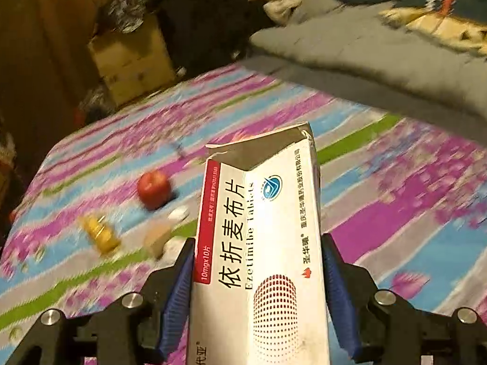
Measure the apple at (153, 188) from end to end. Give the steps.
Physical size ≈ 7.5 cm
Endpoints: (146, 171), (161, 206)
Size in pixels = √((161 − 146)² + (206 − 171)²) = 38 px
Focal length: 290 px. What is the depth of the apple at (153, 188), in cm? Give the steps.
Depth = focal length × physical size ÷ size in pixels = 290 × 7.5 ÷ 38 = 57.2 cm
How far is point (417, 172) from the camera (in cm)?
45.6
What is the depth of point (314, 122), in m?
0.683
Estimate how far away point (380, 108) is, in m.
0.672
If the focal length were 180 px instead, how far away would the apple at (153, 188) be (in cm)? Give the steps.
Depth = focal length × physical size ÷ size in pixels = 180 × 7.5 ÷ 38 = 35.5 cm
